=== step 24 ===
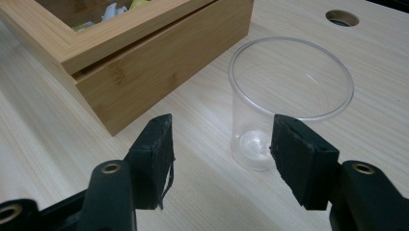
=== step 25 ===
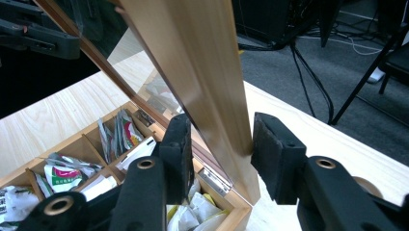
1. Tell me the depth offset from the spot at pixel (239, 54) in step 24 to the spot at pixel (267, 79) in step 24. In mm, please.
Looks like 26 millimetres.
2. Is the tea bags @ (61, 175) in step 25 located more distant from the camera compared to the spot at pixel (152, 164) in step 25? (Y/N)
Y
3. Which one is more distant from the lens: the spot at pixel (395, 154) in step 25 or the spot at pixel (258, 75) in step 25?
The spot at pixel (258, 75) in step 25 is deeper.
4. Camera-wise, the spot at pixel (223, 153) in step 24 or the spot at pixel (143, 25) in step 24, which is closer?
It's the spot at pixel (143, 25) in step 24.
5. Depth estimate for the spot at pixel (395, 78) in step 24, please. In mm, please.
Approximately 250 millimetres.
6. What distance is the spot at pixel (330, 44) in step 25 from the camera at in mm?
1646 millimetres or so.
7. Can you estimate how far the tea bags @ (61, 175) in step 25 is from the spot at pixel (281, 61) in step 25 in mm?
approx 1565 millimetres
